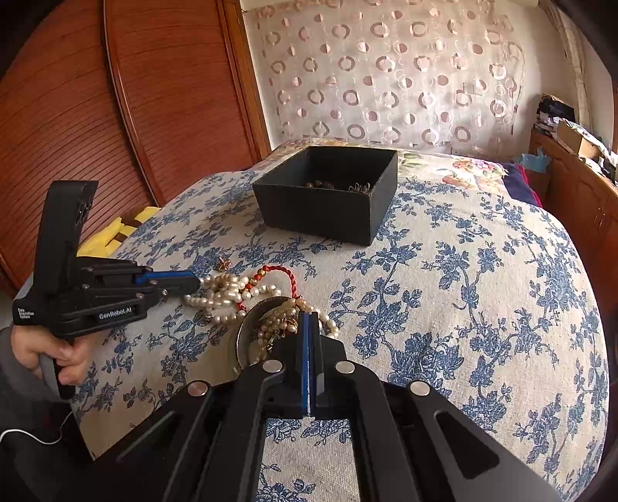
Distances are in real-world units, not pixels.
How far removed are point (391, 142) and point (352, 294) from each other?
2.041 m

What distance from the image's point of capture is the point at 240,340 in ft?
0.527

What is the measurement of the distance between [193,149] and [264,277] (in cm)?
102.8

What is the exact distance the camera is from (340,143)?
51.96 inches

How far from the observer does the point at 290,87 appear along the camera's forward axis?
1.762 m

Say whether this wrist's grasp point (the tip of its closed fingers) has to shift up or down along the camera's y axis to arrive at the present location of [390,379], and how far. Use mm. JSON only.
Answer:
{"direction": "down", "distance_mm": 38}

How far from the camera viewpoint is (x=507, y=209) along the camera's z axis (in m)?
0.229

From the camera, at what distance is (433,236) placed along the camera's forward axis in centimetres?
21.7

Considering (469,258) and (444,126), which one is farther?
(444,126)

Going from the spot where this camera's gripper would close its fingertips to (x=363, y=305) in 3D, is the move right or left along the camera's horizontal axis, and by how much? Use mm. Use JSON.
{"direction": "right", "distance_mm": 41}

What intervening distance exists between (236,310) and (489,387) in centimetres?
20.2

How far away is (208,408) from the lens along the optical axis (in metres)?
0.060

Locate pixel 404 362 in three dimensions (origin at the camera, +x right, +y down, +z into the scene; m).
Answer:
(0.063, 0.066, 0.135)

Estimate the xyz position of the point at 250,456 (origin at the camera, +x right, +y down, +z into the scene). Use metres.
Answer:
(-0.014, 0.048, 0.042)

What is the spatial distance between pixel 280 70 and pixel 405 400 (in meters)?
2.407

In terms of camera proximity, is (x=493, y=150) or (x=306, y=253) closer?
(x=306, y=253)

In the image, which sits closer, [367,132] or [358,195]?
[358,195]

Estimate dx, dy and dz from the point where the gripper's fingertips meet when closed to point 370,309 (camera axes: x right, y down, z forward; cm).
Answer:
(4.5, 0.0, 4.2)

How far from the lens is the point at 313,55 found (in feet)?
4.809

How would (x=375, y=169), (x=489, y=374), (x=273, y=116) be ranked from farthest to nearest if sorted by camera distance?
1. (x=273, y=116)
2. (x=375, y=169)
3. (x=489, y=374)

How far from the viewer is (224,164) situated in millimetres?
1144

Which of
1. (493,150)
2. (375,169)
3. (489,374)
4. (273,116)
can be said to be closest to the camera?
(489,374)

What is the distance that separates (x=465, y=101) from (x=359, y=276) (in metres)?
2.019

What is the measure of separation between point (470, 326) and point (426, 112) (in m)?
2.007

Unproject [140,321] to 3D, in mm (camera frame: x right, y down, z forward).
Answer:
(-173, 63, 196)

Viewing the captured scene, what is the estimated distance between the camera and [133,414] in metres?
0.122

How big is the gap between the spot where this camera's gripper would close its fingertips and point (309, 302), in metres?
0.057
